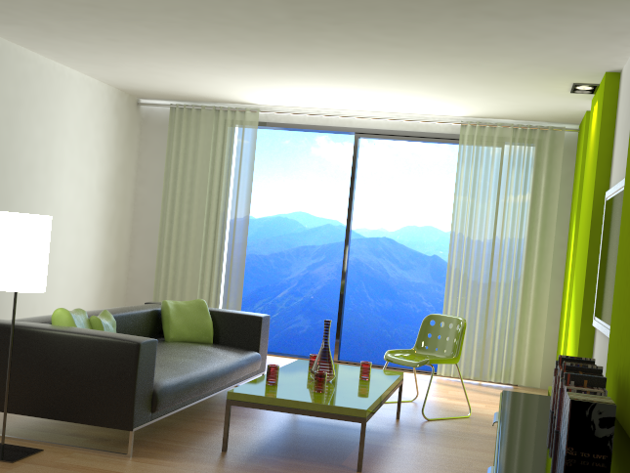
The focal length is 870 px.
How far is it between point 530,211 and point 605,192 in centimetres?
240

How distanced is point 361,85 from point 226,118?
222 cm

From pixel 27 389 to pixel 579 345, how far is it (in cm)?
374

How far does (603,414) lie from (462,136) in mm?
6063

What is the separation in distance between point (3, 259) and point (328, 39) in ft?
9.06

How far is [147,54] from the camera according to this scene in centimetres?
709

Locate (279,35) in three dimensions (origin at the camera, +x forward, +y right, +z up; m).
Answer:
(6.02, -0.24, 1.38)

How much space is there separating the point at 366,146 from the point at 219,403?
31.2 ft

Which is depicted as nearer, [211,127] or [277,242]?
[211,127]

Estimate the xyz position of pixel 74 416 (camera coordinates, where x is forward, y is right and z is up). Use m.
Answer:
(4.66, -1.30, -0.97)

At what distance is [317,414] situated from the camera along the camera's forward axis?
479cm

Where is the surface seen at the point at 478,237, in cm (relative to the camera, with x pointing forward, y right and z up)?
(864, 163, -2)

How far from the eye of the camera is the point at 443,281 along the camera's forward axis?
49.2 ft

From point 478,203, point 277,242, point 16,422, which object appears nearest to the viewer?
point 16,422

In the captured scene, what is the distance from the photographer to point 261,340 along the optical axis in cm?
687

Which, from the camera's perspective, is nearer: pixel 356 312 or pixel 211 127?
pixel 211 127

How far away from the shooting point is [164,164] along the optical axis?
9.56 m

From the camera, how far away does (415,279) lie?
1510cm

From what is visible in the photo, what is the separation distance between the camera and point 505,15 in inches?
197

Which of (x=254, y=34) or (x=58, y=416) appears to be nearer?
(x=58, y=416)

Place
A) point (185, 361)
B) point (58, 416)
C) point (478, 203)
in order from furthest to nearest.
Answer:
point (478, 203)
point (185, 361)
point (58, 416)

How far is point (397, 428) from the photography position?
19.7 ft

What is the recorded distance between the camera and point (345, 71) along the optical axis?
7.04 metres
